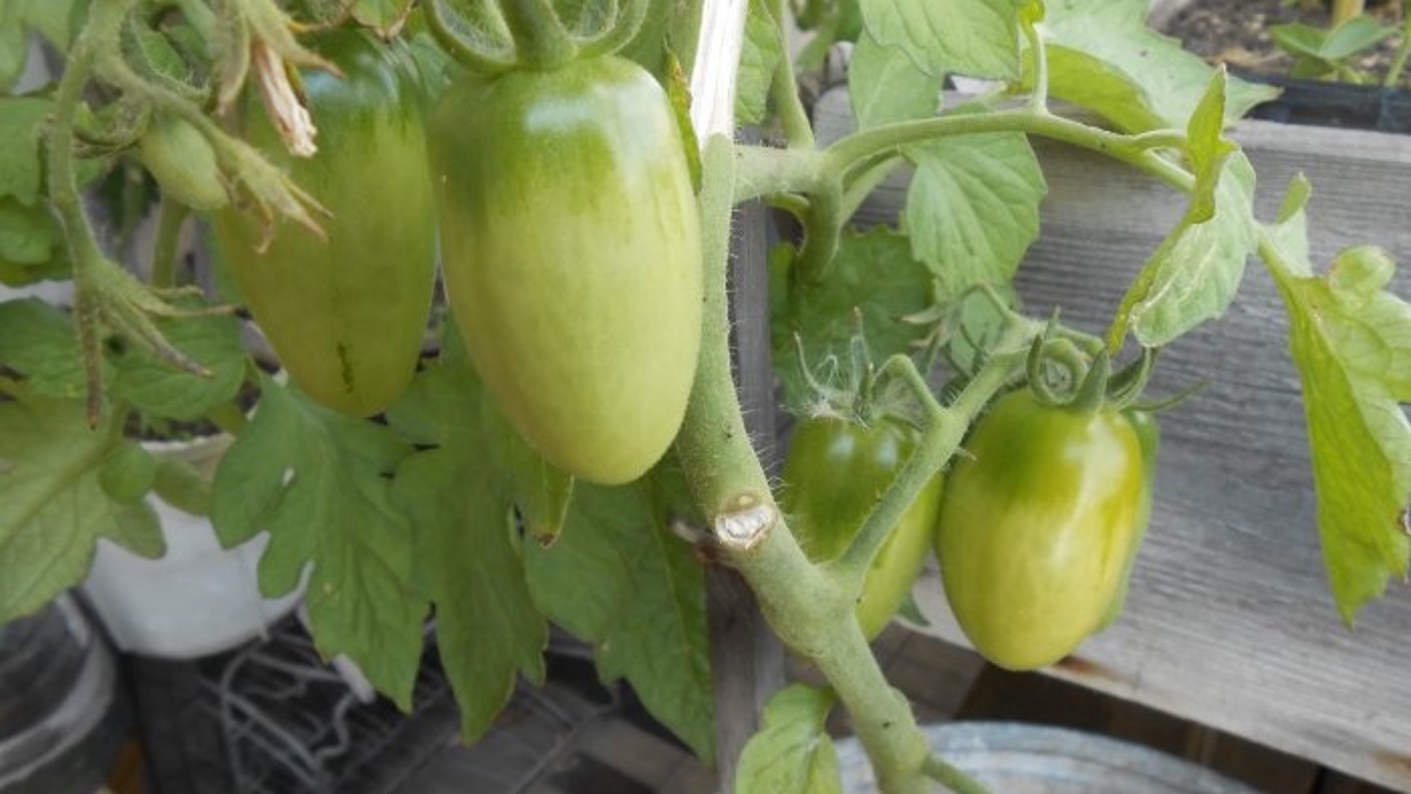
The length of the large green tomato @ <573, 258> is what?
My estimate is 6.4 cm.
Give me the depth of the large green tomato @ <573, 258>.
Maybe 28.4 cm.
The large green tomato @ <573, 258> less wide than 5 cm? (Y/N)
Y
If you measured straight from the hairy green stem @ <946, 125> to the fruit stem attachment @ <926, 450> with a ruler, what would you get?
They're about 7.2 cm apart.
Can you estimate how far the large green tomato @ <573, 258> is from the tomato calyx @ <1085, 375>?
About 17.2 cm apart.
What's the camera's distance to the fruit stem attachment @ <926, 450>?
About 39.5 cm.
